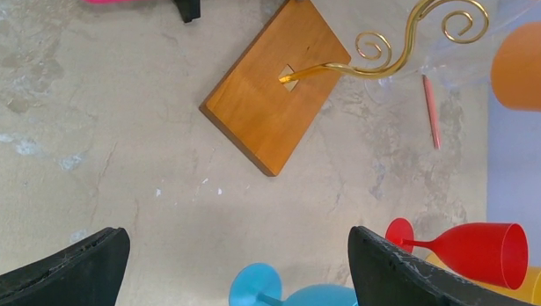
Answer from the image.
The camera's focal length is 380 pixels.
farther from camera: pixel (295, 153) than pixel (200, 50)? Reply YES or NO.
YES.
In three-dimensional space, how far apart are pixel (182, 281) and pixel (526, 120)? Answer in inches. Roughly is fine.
About 30 inches, straight-line.
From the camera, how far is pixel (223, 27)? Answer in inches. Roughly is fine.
It's about 17 inches away.
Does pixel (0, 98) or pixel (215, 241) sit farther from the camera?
It would be pixel (215, 241).
